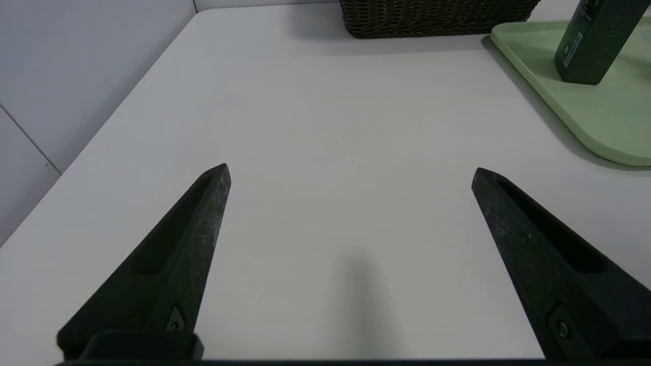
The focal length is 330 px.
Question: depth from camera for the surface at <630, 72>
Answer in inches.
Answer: about 13.1in

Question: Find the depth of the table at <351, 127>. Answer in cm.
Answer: about 30.2cm

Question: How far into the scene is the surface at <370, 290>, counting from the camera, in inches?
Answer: about 7.4in

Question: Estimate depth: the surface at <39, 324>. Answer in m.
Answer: about 0.185m

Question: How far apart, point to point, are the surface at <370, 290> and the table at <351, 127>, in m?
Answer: about 0.161m

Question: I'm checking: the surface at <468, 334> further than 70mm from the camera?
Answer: yes

